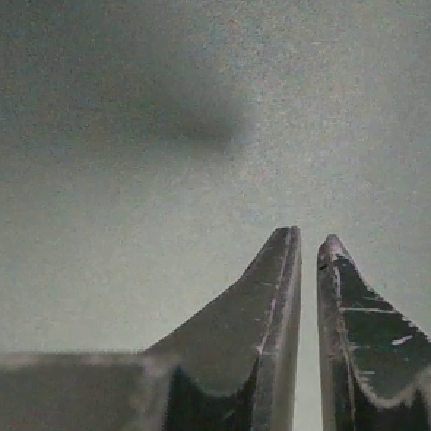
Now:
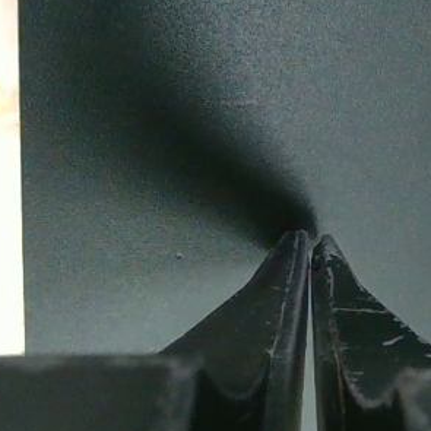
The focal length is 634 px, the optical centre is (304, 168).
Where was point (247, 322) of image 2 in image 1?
on the gripper
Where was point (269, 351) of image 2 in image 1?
on the gripper
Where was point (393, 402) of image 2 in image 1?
on the gripper
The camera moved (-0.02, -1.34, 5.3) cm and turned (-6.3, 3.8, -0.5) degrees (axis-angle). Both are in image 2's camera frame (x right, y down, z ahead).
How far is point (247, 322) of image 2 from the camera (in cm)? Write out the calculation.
In image 1: it moves with the camera, so can't triangulate
Estimated depth ≈ 9.1 cm
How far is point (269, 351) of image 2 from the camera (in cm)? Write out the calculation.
In image 1: it moves with the camera, so can't triangulate
Estimated depth ≈ 8.0 cm
